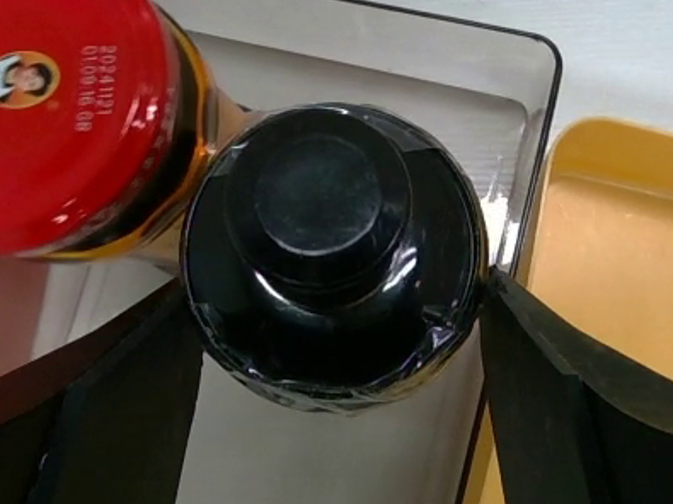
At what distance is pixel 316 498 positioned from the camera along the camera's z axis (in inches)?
9.84

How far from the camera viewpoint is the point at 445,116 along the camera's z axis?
0.839 feet

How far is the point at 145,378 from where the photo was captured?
0.368 ft

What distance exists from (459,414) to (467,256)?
130mm

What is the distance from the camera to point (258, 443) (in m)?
0.255

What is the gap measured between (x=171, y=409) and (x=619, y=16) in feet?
0.728

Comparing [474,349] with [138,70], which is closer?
[138,70]

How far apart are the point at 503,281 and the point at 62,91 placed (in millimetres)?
93

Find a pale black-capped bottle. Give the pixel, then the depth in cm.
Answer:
(333, 252), 11.1 cm

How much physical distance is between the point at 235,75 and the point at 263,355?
0.563 ft

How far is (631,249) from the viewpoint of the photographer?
240 mm

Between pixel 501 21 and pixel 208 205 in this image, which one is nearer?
pixel 208 205

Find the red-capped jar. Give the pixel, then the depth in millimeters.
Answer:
(16, 94), 129 millimeters

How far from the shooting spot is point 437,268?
0.413ft

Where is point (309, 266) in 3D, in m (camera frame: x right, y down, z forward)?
(-0.004, 0.002, 0.112)

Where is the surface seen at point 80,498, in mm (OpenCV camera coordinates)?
(-32, 31, 89)

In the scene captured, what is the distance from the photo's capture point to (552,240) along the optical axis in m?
0.245

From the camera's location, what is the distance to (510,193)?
0.818ft

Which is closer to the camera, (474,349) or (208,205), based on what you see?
(208,205)
